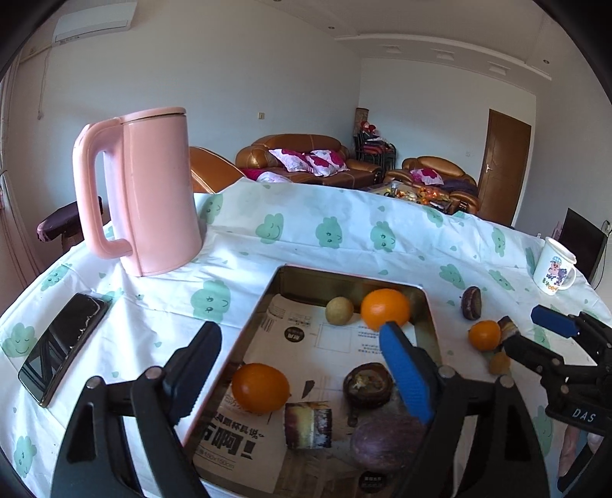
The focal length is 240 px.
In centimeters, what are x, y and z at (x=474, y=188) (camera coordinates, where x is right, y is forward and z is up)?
(268.9, 273.2, 113.1)

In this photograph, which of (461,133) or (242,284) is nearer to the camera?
(242,284)

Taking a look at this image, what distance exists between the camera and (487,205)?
309.7 centimetres

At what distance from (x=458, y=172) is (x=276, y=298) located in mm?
4066

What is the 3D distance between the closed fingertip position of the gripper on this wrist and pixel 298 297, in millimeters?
118

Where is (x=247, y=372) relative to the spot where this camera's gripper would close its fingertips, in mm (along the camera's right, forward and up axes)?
(-33, 5, -36)

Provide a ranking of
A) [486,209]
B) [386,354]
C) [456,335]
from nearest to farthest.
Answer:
[386,354] → [456,335] → [486,209]

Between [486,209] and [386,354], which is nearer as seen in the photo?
[386,354]

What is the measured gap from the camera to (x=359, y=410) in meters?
0.146

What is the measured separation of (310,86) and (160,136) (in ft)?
11.775

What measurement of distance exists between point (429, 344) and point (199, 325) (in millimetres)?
208

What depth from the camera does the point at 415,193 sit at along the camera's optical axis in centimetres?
200.6

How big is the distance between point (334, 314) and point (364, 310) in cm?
2.8

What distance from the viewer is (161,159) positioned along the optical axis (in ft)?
0.732

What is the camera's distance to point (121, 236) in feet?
0.767

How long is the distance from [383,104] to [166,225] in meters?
4.744

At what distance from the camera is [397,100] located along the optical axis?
3.323 metres

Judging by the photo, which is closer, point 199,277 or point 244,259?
point 199,277

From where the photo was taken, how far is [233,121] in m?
2.210

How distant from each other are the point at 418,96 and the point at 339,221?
4.486 m

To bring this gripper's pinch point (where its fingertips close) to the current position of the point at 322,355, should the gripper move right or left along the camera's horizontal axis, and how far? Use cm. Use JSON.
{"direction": "right", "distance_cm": 2.0}

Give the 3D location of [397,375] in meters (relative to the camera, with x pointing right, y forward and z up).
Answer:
(0.042, 0.086, -0.048)

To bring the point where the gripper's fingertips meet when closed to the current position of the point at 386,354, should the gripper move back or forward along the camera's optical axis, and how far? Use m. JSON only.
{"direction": "back", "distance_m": 0.031}

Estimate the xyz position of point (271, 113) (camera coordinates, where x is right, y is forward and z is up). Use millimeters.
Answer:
(-367, 2542, 1888)

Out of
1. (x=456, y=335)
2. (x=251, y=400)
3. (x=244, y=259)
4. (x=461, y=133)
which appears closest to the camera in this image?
(x=251, y=400)

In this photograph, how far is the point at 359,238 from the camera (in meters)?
0.375

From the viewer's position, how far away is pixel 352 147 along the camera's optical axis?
13.337 feet
